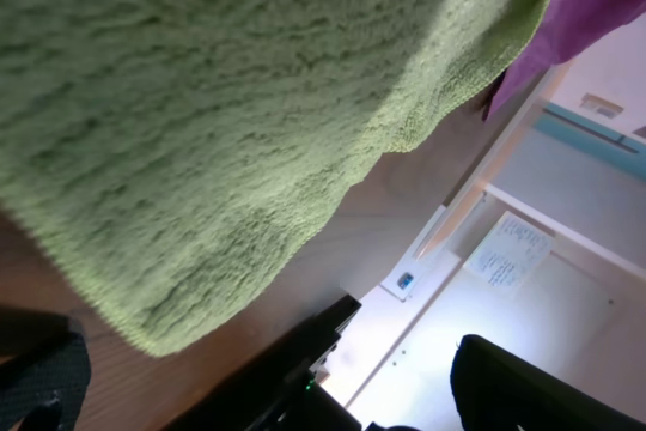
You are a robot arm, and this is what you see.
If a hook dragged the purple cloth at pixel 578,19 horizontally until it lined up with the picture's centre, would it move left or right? left
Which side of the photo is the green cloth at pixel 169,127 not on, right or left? right
